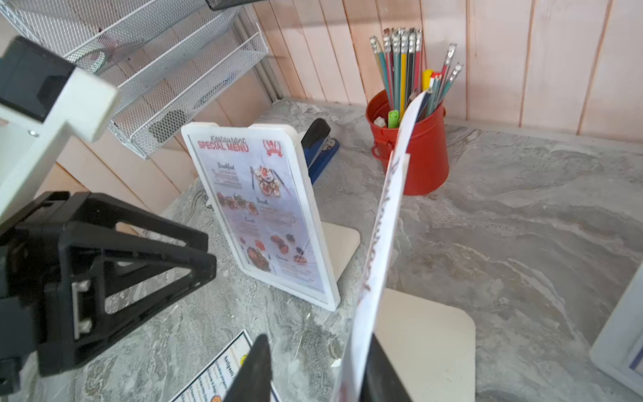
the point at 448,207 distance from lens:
41 cm
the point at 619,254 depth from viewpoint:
31 cm
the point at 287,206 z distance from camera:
31 cm
